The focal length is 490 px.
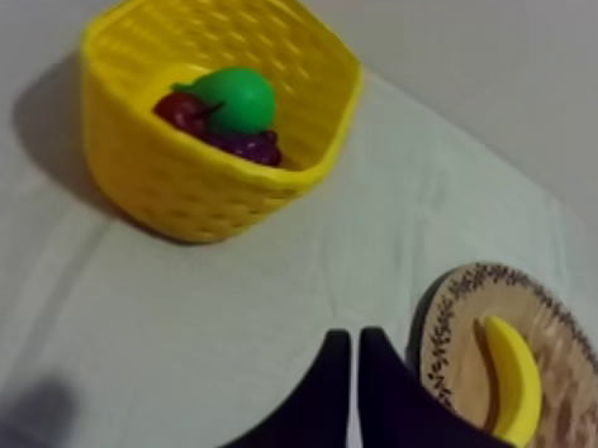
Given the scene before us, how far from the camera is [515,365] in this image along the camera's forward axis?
0.414 m

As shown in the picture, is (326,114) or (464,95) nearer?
(326,114)

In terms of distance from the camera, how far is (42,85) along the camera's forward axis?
0.404 m

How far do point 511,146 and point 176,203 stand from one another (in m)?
0.570

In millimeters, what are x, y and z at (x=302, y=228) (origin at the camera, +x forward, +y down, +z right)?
(436, 4, 3)

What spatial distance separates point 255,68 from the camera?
466 millimetres

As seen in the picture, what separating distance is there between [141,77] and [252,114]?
0.376 feet

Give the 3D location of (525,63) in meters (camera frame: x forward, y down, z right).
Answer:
(0.618, -0.231, 0.318)

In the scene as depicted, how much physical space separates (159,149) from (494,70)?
1.762 ft

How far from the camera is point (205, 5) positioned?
0.422 m

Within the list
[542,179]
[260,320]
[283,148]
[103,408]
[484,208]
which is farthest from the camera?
[542,179]

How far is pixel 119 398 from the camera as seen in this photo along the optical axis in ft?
0.924

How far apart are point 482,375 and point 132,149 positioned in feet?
1.146

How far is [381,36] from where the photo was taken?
654 millimetres

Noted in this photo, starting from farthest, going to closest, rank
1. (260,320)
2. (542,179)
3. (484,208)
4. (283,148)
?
(542,179)
(484,208)
(283,148)
(260,320)

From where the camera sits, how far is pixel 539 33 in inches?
22.93

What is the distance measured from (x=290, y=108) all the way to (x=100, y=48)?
198 millimetres

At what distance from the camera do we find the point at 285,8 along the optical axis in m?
0.427

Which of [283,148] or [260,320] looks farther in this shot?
[283,148]

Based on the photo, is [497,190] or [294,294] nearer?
[294,294]

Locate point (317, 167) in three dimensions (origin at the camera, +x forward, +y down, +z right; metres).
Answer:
(0.310, -0.036, 0.012)

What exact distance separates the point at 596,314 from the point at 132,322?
1.926 feet

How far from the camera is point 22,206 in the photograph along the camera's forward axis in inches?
12.89
